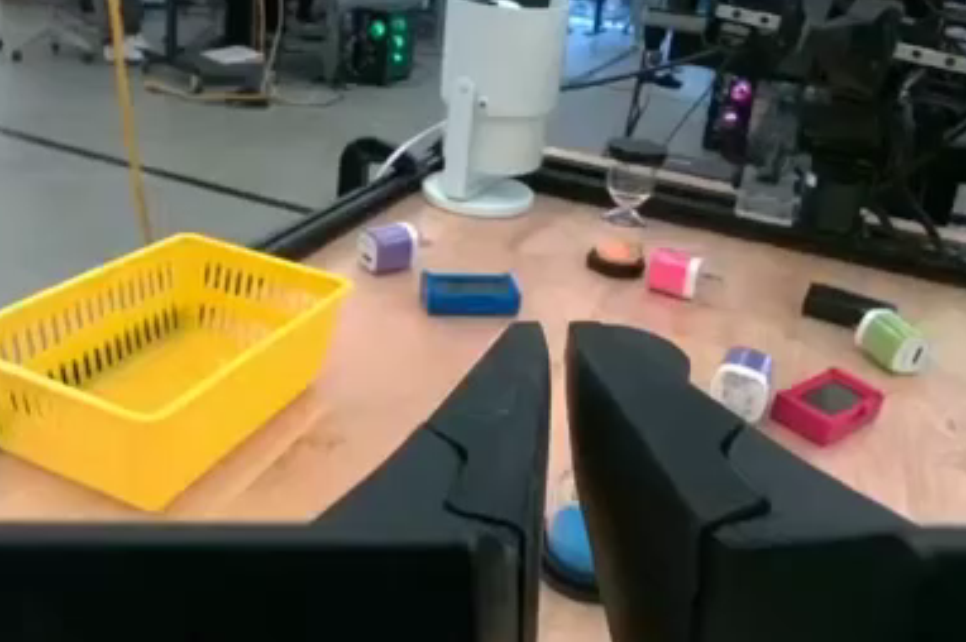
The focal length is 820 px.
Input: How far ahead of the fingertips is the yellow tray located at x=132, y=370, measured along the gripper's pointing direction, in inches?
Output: Roughly 10.5 inches
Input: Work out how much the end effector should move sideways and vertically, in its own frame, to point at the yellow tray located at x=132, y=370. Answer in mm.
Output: 186 millimetres to the left, then 167 millimetres down
